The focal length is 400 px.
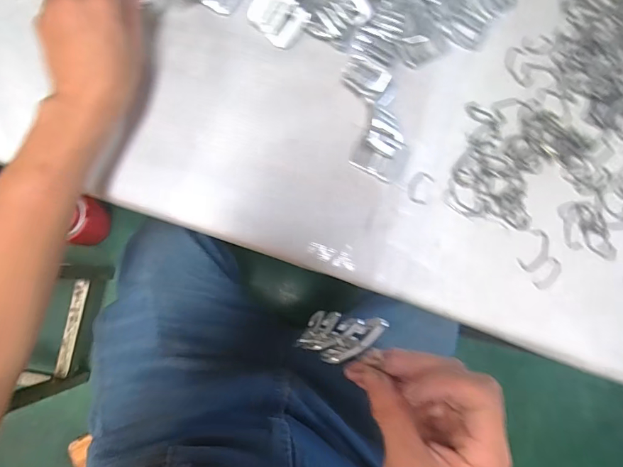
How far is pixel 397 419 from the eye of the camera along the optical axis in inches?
8.50

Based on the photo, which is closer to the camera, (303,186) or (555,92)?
(303,186)

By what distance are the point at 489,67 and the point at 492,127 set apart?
6.0 centimetres

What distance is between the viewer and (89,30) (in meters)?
0.277

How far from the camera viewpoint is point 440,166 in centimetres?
38.2

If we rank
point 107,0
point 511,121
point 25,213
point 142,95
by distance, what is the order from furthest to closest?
point 511,121 > point 142,95 > point 107,0 > point 25,213

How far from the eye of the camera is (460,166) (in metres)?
0.385

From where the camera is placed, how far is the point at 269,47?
0.381 meters

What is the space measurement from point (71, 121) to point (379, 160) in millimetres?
253

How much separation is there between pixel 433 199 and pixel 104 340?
0.374 meters

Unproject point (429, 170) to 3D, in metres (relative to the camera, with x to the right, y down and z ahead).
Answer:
(0.109, -0.058, 0.380)

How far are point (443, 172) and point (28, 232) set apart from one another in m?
0.342

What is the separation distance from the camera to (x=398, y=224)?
370mm

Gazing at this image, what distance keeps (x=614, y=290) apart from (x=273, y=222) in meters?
0.322

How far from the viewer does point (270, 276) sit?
44.10 inches

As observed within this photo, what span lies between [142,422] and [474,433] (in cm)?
29.3

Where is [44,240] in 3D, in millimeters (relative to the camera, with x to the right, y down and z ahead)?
(-184, 5, 260)

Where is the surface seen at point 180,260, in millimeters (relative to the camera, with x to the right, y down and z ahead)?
(-170, 36, 501)

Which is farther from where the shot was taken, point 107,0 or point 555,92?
point 555,92

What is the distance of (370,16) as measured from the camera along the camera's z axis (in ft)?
1.267

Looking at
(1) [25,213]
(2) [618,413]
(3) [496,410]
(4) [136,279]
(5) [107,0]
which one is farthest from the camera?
(2) [618,413]

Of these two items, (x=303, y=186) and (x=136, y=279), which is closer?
(x=303, y=186)

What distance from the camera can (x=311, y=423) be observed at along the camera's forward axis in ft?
1.237
